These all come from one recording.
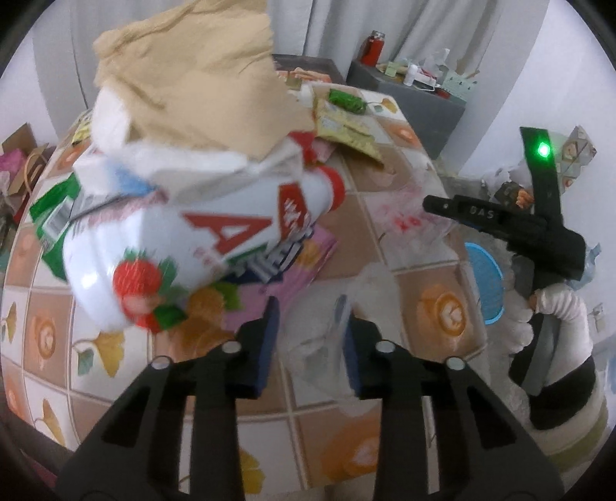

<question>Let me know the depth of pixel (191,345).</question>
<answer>14.8 centimetres</answer>
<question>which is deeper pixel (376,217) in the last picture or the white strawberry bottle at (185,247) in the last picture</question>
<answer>pixel (376,217) in the last picture</answer>
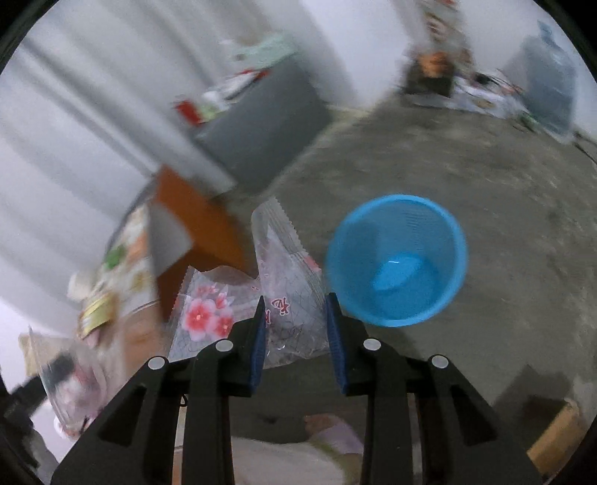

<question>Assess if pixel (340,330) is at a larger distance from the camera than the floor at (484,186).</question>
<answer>no</answer>
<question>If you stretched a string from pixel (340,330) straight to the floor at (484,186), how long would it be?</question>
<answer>73.8 centimetres</answer>
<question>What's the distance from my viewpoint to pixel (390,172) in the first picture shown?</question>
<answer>28.7 centimetres</answer>
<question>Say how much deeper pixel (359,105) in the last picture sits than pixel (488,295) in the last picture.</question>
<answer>55.5 centimetres</answer>
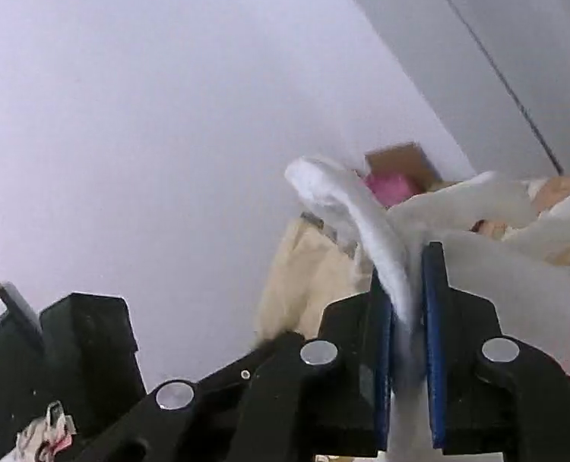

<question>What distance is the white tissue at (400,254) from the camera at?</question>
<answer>10.7 centimetres</answer>
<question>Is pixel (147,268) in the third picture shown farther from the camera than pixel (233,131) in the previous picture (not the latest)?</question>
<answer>yes</answer>
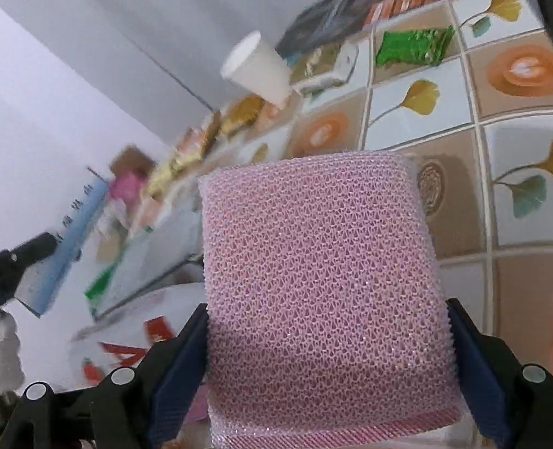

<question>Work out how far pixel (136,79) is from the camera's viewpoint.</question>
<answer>123.8 centimetres</answer>
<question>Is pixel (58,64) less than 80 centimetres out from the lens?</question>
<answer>no</answer>
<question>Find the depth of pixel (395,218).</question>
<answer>10.9 centimetres</answer>
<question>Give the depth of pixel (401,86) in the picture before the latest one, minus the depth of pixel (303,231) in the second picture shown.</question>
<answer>43.5 centimetres</answer>
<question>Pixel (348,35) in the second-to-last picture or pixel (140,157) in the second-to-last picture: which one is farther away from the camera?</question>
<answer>pixel (140,157) in the second-to-last picture</answer>
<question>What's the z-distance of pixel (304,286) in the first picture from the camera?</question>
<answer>18.5 centimetres</answer>
